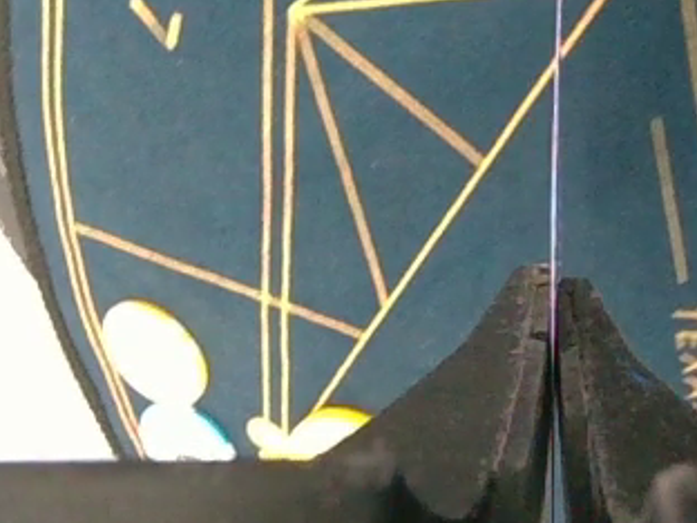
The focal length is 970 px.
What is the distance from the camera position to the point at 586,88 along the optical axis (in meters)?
0.20

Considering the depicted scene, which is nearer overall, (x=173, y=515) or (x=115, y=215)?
(x=173, y=515)

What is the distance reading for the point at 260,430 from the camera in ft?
1.10

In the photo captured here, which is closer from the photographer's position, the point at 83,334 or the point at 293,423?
the point at 293,423

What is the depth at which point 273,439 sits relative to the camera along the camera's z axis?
0.33 meters

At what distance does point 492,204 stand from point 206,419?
152 mm

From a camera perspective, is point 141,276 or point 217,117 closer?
point 217,117

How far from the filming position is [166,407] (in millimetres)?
353

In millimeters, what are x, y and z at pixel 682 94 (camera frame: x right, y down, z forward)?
(69, -34, 190)

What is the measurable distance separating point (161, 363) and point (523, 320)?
0.24 metres

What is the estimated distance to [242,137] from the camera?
26.9 cm

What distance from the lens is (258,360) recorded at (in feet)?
1.03

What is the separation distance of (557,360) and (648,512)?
7.0cm

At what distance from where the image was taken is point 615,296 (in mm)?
226

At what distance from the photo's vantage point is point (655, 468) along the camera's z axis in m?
0.07

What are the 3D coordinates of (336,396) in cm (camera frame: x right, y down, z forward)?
(-0.2, 4.0, 30.4)

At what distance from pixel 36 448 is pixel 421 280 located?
0.23 metres

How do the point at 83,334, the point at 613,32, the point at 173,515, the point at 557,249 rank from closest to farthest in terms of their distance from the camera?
the point at 173,515, the point at 613,32, the point at 557,249, the point at 83,334

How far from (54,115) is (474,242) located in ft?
0.46

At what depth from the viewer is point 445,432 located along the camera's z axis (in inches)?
3.38

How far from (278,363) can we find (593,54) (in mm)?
153

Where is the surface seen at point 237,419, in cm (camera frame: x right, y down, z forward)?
(-3.4, 5.1, 33.7)

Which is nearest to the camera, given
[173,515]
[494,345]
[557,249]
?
[173,515]
